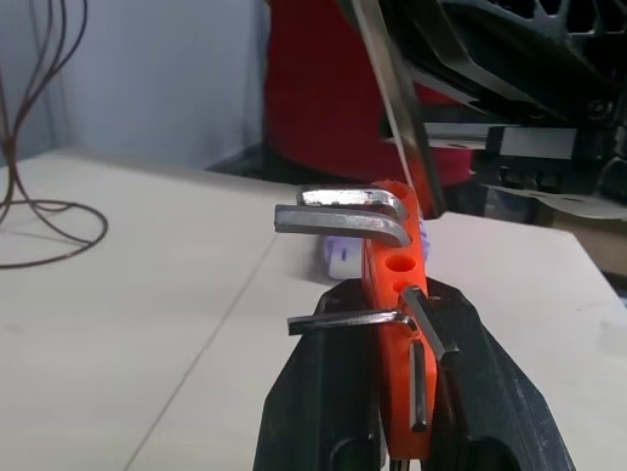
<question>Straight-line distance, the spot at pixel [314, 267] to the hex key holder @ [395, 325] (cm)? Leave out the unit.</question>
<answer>40.8</answer>
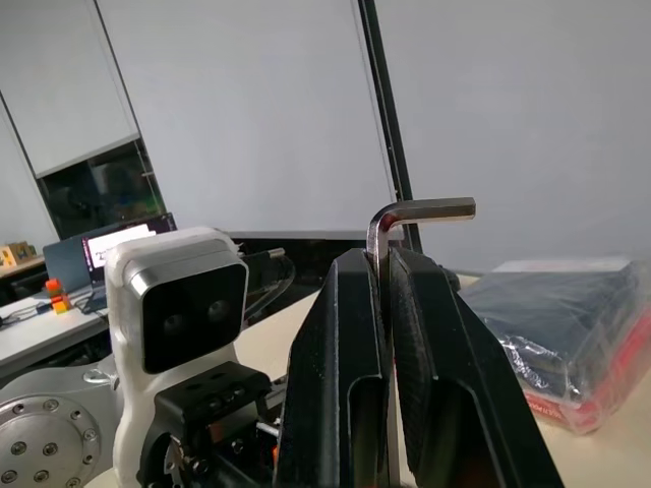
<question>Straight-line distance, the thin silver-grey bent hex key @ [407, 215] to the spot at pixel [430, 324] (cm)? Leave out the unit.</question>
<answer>3.8</answer>
